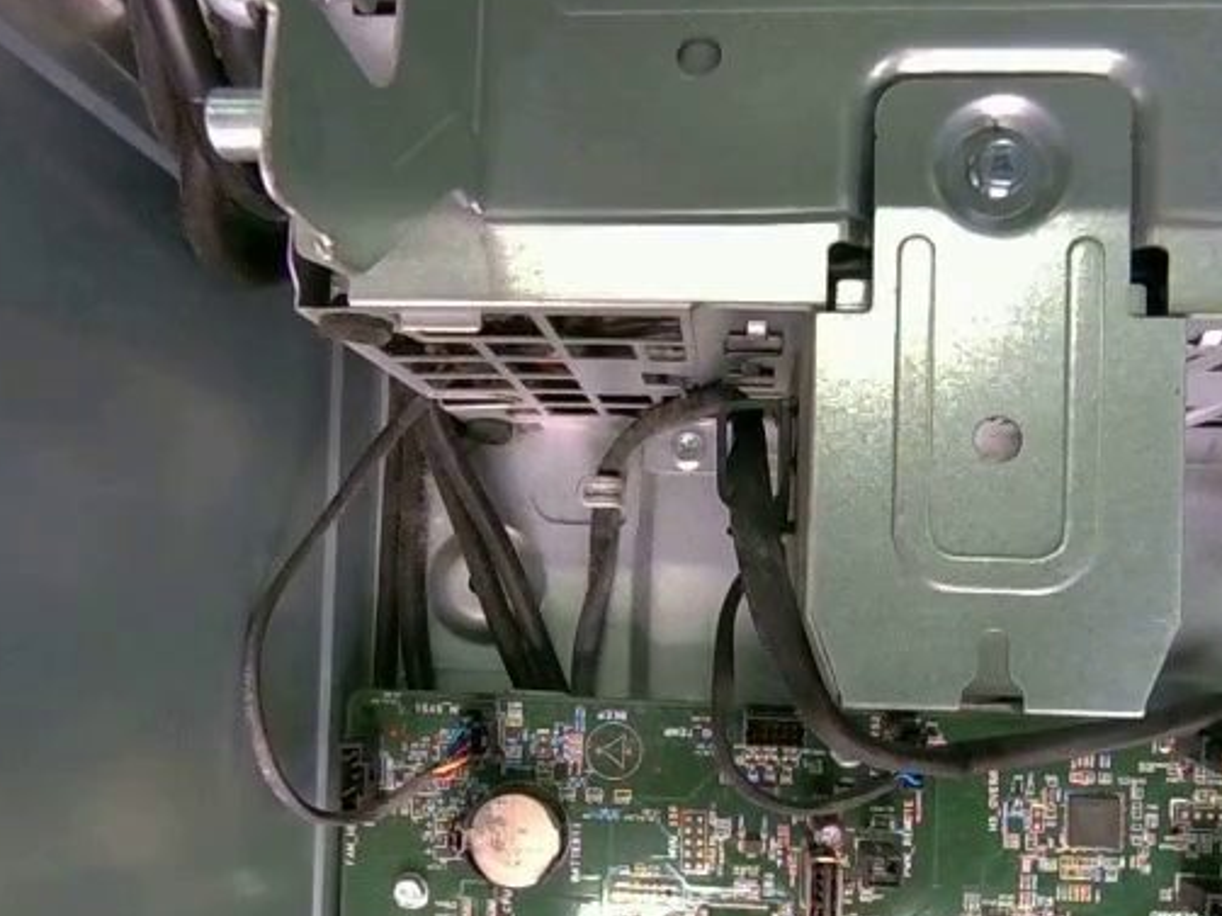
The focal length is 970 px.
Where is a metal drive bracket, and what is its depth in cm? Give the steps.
Position in the image: (992, 458)
Edges: (991, 78), (991, 703)
Span in the image = 703 − 78 = 625 px
True span ≈ 8.2 cm
Distance from the camera = focal length × true span ÷ span in the image = 970 × 8.2 ÷ 625 = 12.7 cm
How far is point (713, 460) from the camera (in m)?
0.22
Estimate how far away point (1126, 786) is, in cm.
20.3
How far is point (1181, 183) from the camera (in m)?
0.12
